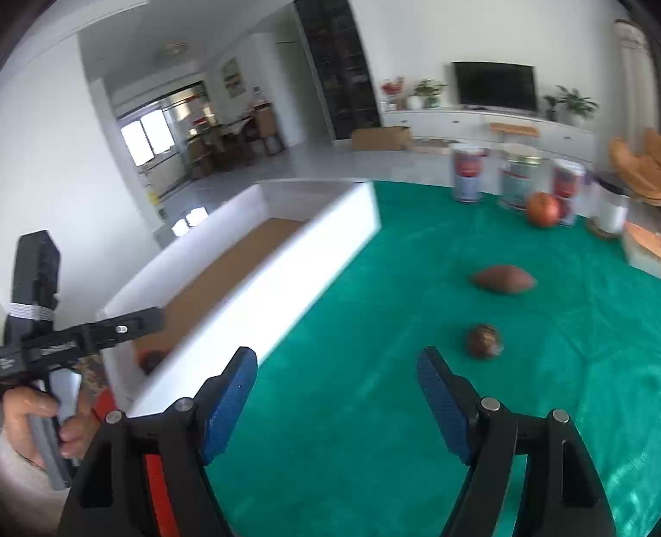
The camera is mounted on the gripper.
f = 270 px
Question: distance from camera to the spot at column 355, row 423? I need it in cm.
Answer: The distance from the camera to the spot at column 355, row 423 is 22.7 cm.

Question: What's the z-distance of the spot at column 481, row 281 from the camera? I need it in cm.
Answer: Relative to the camera, the spot at column 481, row 281 sits at a depth of 31.2 cm.

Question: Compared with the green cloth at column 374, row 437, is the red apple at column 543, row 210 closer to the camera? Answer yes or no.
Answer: No.

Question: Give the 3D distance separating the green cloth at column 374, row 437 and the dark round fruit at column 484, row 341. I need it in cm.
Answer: The distance of the green cloth at column 374, row 437 from the dark round fruit at column 484, row 341 is about 14.9 cm.

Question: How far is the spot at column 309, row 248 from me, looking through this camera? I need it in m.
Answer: The z-distance from the camera to the spot at column 309, row 248 is 0.349 m.

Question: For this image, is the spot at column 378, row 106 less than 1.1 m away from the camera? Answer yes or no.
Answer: No.

